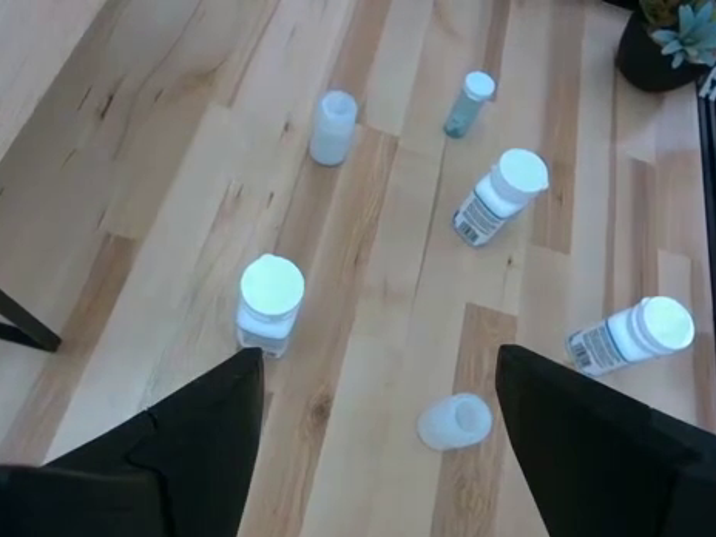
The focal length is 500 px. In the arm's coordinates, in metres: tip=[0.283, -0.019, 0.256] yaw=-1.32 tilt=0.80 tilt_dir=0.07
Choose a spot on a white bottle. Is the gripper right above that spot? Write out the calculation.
White bottle: pixel (270, 301)
Going straight down, the gripper lands at: (282, 470)
Error right in the picture ≈ -0.018 m
Error up in the picture ≈ 0.088 m
Picture right, in the arm's axes = (cos(yaw), sin(yaw)) = (cos(-1.32), sin(-1.32)) = (0.248, -0.969)
Picture up, in the arm's axes = (-sin(yaw), cos(yaw)) = (0.969, 0.248)
Move = error right × picture right + error up × picture up = -0.018 × (0.248, -0.969) + 0.088 × (0.969, 0.248) = (0.081, 0.039) m
Goal = tip + move = (0.283, -0.019) + (0.081, 0.039) = (0.364, 0.020) m
Distance to move = √(0.081² + 0.039²) = 0.090 m
Lined up (within 0.02 m)? 0.090 ≥ 0.02, so no
